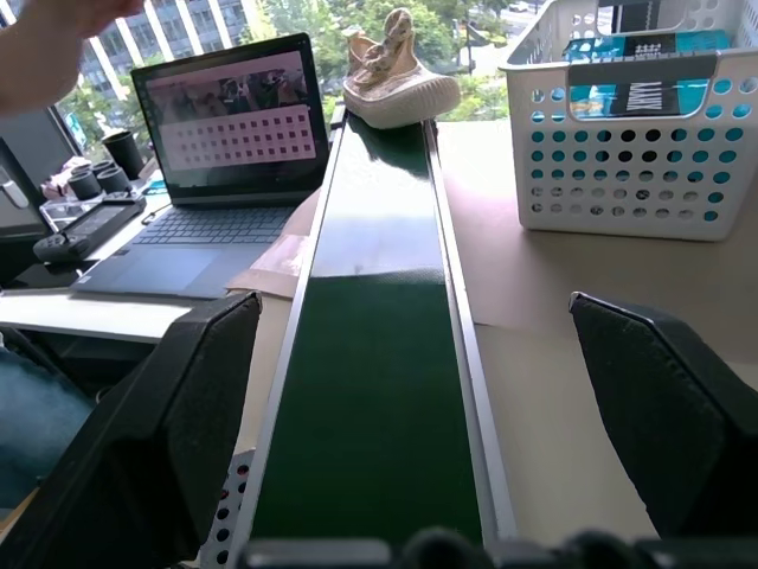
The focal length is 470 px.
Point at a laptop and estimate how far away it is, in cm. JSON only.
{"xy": [232, 115], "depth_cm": 64.1}
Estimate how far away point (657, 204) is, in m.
0.331
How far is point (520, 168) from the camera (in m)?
0.352
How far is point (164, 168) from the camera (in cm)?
73.7
